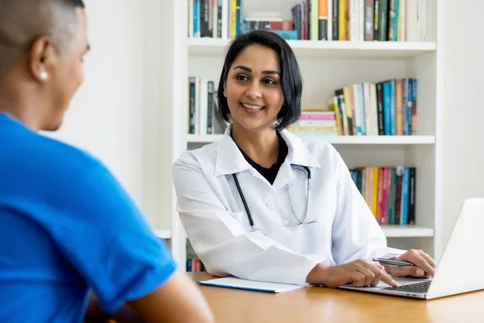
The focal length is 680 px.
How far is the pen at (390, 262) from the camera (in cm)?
171.9
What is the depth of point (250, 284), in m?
1.629
